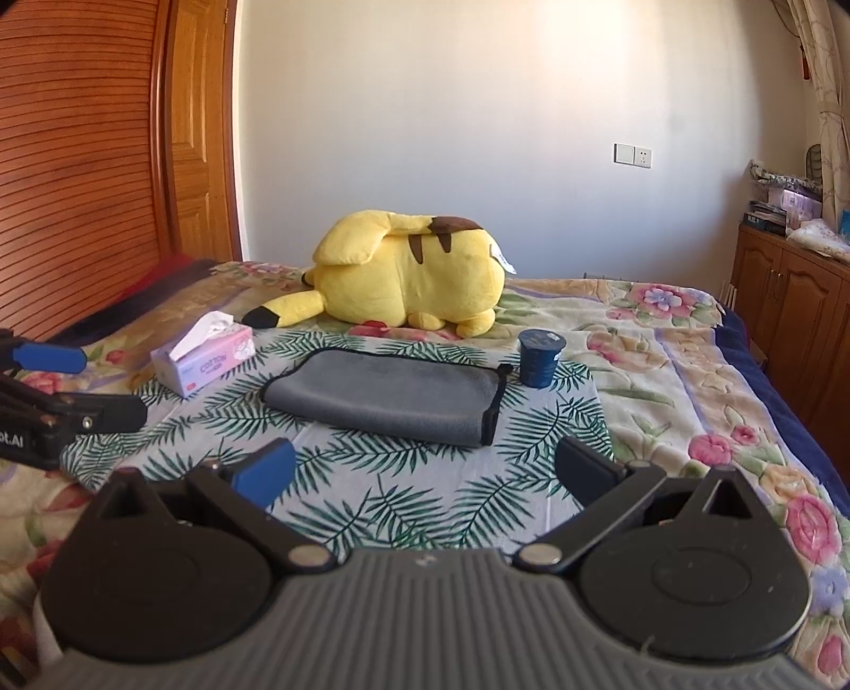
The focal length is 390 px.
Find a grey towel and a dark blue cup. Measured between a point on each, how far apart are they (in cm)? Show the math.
Grey towel: pixel (379, 394), depth ≈ 48.9 cm
Dark blue cup: pixel (541, 346), depth ≈ 50.9 cm
Difference in the image plane ≈ 22.1 cm
Depth difference = 50.9 - 48.9 = 2.0 cm
Distance = sqrt(difference in the image plane^2 + depth difference^2) = sqrt(22.1^2 + 2.0^2) = 22.2 cm
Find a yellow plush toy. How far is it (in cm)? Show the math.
Pixel: (423, 272)
Edges: (375, 320), (380, 211)
Apparent size = sqrt((380 - 375)^2 + (320 - 211)^2) = 109 px
True size ≈ 21.2 cm
Depth = focal length * true size / apparent size = 390 * 21.2 / 109 = 75.9 cm
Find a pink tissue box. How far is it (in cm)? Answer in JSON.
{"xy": [213, 358], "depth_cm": 51.6}
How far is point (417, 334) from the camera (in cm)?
71.8
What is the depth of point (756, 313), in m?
1.179
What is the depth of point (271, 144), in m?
1.652
